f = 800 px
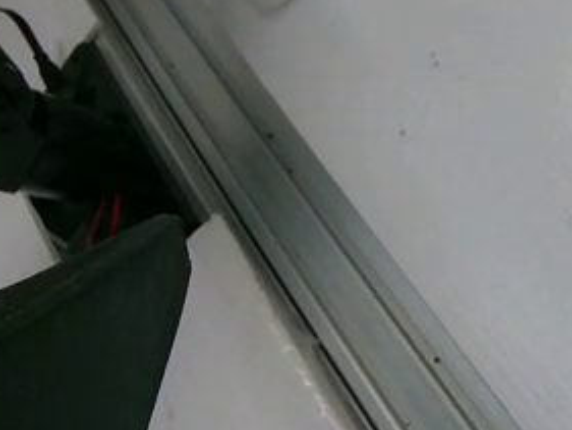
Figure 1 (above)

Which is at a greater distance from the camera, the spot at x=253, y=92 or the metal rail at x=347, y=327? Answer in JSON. {"estimate": "spot at x=253, y=92"}
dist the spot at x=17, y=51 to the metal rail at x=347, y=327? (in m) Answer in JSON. {"estimate_m": 0.394}
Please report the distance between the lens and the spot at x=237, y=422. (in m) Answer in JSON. {"estimate_m": 0.436}
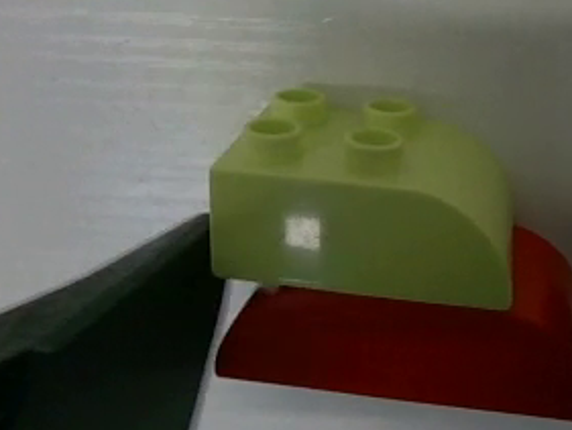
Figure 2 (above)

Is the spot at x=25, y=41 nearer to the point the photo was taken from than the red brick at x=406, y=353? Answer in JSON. {"estimate": false}
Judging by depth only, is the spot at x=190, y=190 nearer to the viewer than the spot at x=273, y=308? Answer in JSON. {"estimate": false}
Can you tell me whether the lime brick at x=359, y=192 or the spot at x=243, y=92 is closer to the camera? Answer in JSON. {"estimate": "lime brick at x=359, y=192"}
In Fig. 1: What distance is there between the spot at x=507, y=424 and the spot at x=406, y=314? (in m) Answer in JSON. {"estimate_m": 0.072}
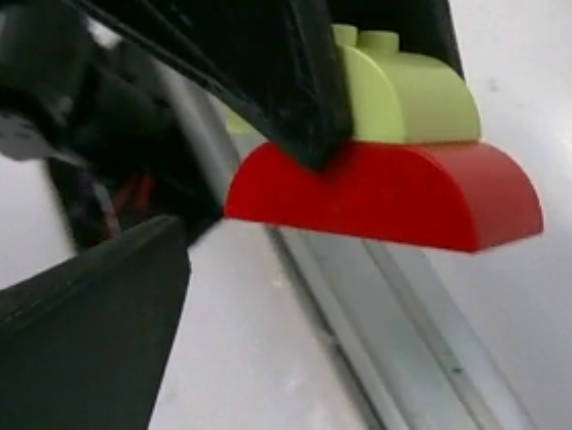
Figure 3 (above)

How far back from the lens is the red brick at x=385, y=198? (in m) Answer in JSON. {"estimate_m": 0.152}
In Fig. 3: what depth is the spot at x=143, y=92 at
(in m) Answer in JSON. {"estimate_m": 0.538}
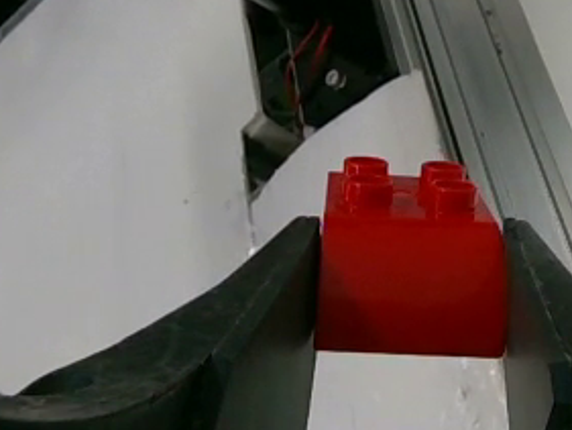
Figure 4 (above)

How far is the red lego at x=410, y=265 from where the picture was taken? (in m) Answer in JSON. {"estimate_m": 0.131}
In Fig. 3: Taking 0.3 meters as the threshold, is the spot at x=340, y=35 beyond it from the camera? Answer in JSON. {"estimate": false}
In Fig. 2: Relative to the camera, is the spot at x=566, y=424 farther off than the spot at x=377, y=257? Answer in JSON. {"estimate": true}
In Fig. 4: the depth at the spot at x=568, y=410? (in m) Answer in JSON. {"estimate_m": 0.063}
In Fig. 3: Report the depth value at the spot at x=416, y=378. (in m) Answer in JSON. {"estimate_m": 0.387}
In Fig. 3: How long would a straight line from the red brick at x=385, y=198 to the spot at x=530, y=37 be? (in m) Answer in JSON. {"estimate_m": 0.292}
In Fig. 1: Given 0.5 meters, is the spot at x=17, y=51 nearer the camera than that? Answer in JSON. {"estimate": false}
